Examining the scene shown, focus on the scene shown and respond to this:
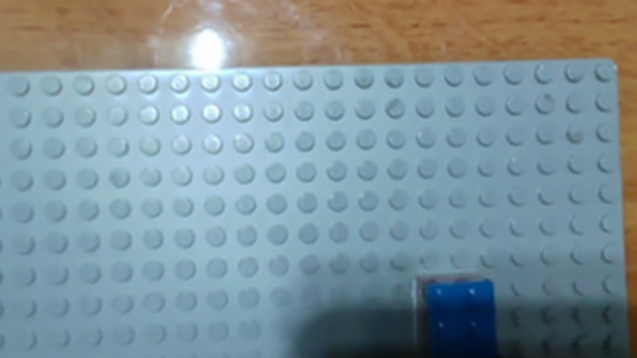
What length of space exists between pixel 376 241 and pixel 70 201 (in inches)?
3.13

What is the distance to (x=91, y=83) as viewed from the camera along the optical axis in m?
0.224

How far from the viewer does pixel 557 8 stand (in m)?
0.234

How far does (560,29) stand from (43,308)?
15.4 cm

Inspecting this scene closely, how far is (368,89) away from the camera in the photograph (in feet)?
0.748

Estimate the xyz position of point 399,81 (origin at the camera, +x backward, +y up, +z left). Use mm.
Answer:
(-229, 26, -21)

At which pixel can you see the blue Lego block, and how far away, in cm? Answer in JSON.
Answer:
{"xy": [462, 324], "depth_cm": 21.7}

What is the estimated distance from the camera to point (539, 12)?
0.234 meters

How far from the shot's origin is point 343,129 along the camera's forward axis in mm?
227

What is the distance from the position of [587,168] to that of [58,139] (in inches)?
5.45

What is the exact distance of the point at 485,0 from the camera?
0.233 metres

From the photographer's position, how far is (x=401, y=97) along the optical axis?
0.229 metres

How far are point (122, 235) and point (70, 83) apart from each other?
41mm

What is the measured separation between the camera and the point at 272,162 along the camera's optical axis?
22.6 cm

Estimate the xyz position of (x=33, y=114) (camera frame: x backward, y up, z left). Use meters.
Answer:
(-0.223, 0.016, 0.073)
